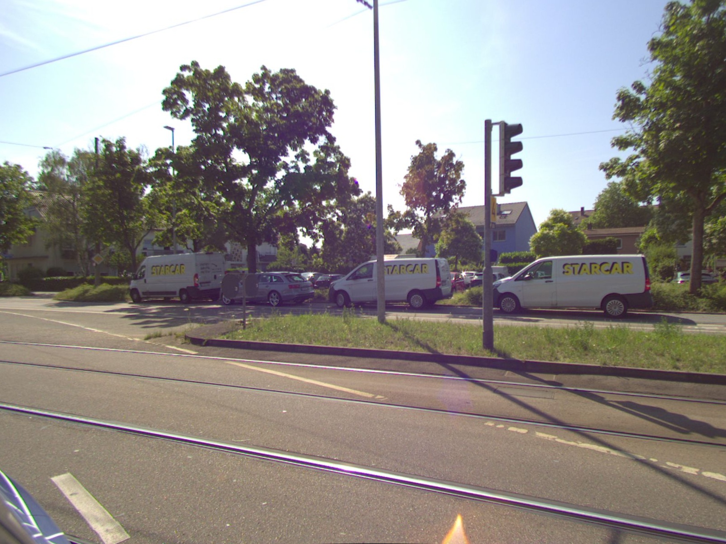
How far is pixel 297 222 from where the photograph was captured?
24474mm

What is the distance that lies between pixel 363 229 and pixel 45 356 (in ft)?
130

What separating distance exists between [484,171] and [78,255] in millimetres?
45501

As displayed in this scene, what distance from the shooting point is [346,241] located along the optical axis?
46469mm

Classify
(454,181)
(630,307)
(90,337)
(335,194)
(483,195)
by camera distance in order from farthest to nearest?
(335,194) → (454,181) → (630,307) → (90,337) → (483,195)

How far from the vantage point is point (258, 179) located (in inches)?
969

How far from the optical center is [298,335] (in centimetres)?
895

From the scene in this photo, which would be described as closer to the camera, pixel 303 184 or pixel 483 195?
pixel 483 195

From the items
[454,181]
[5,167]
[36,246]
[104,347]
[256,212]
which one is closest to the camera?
[104,347]

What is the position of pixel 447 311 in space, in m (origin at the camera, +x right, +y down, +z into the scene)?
(3.14, 1.41, 16.73)

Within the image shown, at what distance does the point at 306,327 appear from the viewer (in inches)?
371

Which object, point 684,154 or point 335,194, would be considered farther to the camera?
point 335,194

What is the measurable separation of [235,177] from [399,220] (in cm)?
959

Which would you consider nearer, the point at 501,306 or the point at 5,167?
the point at 501,306

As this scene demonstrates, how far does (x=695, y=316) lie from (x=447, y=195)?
30.9 ft

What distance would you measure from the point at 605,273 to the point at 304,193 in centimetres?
1476

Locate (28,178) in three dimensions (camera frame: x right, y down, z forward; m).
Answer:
(-29.08, -7.90, 40.41)

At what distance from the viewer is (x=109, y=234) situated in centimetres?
2908

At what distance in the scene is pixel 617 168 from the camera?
14.9 metres

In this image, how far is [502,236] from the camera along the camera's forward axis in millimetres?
65809

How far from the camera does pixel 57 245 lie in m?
41.4

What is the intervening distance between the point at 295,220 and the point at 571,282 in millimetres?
14921

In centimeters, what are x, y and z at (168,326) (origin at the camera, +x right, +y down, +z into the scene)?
(-531, 145, 1257)
